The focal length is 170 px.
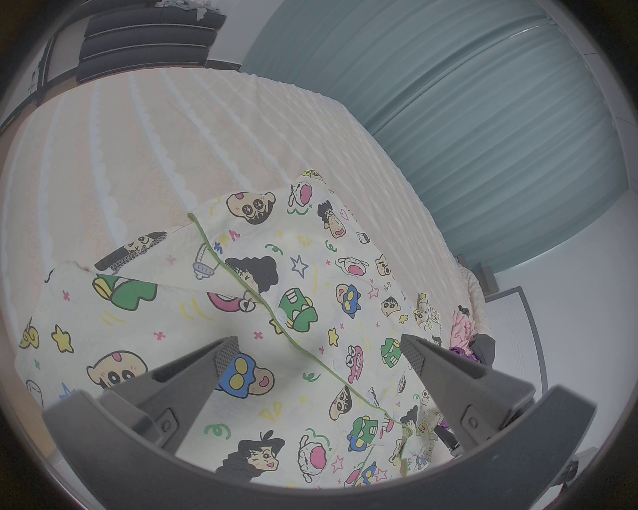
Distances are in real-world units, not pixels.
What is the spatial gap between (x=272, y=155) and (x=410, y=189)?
932 millimetres

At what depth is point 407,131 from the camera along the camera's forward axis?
1.023 m

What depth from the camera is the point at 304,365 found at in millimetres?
154

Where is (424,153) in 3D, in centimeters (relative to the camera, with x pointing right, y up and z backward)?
(80.1, 77.3, -105.7)

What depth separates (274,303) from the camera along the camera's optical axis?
16.3 cm

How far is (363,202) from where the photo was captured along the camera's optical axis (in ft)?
1.301

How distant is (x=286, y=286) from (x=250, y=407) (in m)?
0.124

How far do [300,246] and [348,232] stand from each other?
0.351 ft

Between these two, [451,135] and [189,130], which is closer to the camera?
[189,130]

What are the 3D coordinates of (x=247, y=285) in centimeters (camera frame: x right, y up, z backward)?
(-6.7, -2.8, -15.2)

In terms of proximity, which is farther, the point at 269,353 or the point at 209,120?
the point at 209,120

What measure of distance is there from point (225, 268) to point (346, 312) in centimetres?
15.8

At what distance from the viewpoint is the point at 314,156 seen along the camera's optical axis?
35.0 cm

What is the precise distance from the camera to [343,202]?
1.117 feet

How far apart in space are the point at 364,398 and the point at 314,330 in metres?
0.119

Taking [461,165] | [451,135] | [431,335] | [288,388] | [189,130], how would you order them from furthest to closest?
[461,165]
[451,135]
[431,335]
[189,130]
[288,388]

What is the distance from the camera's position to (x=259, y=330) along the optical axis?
0.144 metres

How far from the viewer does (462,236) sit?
1.238 m

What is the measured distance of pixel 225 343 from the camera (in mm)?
82

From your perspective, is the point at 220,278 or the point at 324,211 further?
the point at 324,211

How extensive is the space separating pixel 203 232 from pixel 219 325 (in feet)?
0.276

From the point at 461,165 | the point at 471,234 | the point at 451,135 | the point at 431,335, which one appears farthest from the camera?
the point at 471,234

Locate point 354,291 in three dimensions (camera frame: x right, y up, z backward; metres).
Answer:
(0.052, -0.052, -0.244)
